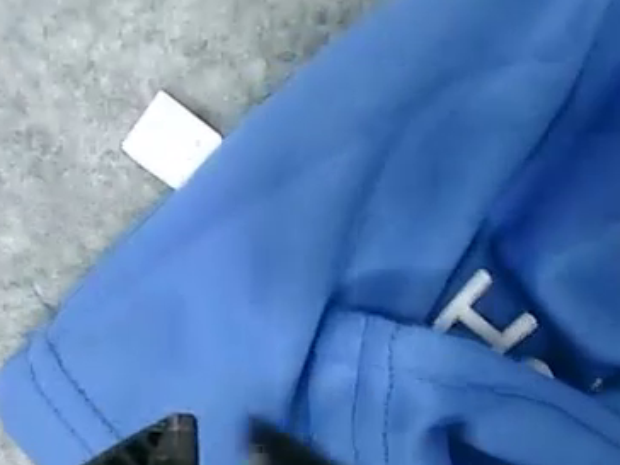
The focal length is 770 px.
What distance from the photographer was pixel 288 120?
0.457 ft

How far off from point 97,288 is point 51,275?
0.013 m

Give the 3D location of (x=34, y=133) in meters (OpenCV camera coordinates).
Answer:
(-0.054, -0.019, 0.149)

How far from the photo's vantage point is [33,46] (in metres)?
0.142

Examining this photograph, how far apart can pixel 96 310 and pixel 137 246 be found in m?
0.017

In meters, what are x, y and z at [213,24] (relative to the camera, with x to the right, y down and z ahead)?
(-0.018, -0.038, 0.144)

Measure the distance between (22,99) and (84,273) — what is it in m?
0.037

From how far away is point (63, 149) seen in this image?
5.94 inches

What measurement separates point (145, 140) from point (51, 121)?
1.8 centimetres

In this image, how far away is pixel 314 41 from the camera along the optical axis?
0.483 ft

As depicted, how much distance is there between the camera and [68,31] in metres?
0.142

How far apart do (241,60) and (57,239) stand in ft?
0.174

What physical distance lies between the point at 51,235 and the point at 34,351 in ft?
0.088

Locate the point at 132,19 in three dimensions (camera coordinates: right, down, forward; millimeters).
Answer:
(-33, -39, 142)

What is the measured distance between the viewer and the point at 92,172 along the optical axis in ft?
0.503

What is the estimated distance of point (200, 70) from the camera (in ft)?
0.484

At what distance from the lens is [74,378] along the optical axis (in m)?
0.158

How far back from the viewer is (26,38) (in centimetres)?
14.2
